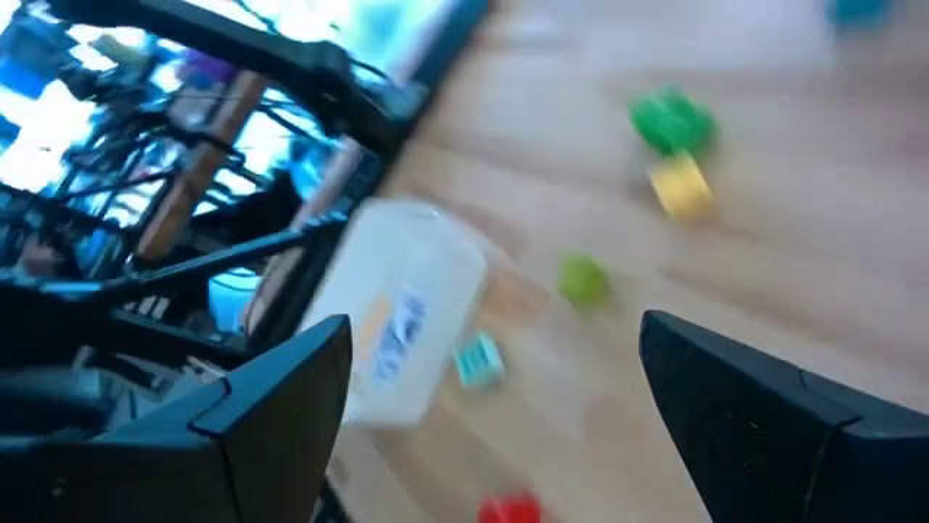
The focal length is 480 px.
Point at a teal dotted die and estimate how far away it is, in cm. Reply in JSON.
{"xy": [479, 362], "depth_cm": 39.3}
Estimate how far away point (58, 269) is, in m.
1.496
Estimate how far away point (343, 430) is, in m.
0.498
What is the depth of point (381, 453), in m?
0.449
